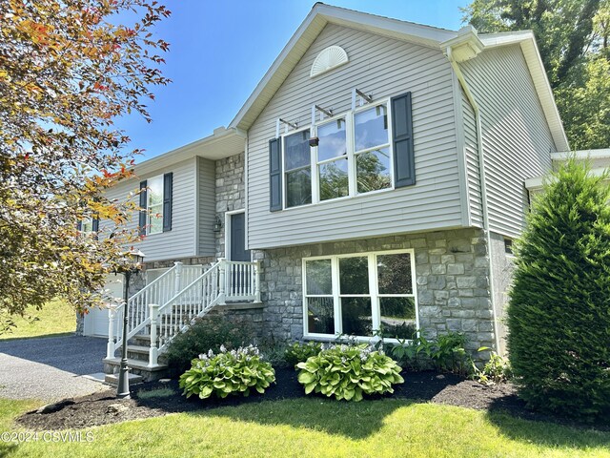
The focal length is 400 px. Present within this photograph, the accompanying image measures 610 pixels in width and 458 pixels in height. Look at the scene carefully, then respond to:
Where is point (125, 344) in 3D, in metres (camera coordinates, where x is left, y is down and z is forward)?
(2.95, 1.90, 6.63)

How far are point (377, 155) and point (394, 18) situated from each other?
7.58ft

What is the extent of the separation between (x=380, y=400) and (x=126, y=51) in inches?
195

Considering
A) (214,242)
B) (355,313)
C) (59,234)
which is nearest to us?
(59,234)

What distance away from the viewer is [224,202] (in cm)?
1109

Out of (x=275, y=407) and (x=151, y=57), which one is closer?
(x=151, y=57)

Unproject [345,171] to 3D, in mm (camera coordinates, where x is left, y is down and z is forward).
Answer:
(-765, -1089, 7621)

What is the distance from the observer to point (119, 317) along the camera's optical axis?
8547 mm

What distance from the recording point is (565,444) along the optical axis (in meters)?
3.85

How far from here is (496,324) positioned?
251 inches

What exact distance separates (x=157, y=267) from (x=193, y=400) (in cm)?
759

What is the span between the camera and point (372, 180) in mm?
7215

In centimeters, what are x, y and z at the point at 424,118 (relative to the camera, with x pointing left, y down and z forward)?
(-196, -181, 662)

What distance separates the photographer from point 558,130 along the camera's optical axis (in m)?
12.8

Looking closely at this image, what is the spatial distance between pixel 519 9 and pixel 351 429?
20.7m

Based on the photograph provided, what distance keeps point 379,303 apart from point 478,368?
1.99 meters

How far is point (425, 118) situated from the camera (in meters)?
6.61

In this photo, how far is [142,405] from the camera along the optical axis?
5.71m

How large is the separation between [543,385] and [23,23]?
5991 millimetres

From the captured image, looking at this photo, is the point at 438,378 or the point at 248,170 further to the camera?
the point at 248,170

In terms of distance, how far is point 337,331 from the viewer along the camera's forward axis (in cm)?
804

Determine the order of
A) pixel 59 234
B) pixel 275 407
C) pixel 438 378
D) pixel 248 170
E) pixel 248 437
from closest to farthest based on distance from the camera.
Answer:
pixel 59 234 → pixel 248 437 → pixel 275 407 → pixel 438 378 → pixel 248 170

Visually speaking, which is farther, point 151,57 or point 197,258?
point 197,258
